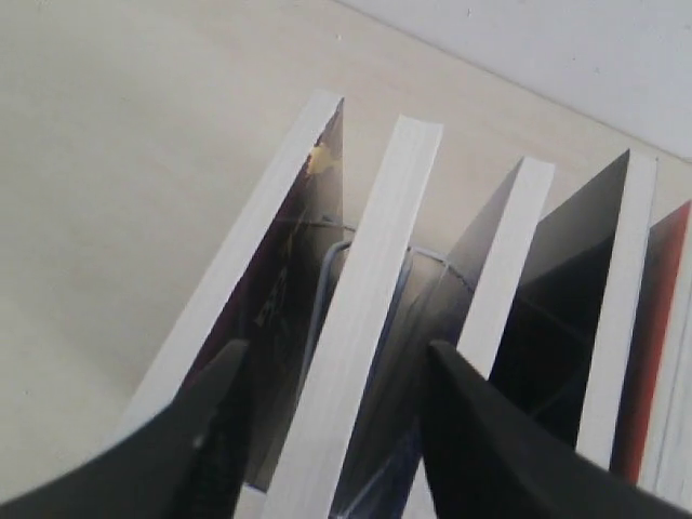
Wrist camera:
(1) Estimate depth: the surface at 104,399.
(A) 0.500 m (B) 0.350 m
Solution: (B) 0.350 m
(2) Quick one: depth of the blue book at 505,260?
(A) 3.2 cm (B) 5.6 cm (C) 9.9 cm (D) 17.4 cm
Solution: (D) 17.4 cm
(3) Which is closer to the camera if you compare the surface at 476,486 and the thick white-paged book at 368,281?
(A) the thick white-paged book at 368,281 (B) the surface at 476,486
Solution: (B) the surface at 476,486
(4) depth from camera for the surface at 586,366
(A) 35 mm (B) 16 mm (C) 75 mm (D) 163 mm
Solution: (D) 163 mm
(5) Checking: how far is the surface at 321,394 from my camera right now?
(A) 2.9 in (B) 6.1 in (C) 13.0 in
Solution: (B) 6.1 in
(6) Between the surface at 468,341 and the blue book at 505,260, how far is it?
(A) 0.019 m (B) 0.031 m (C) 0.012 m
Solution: (B) 0.031 m
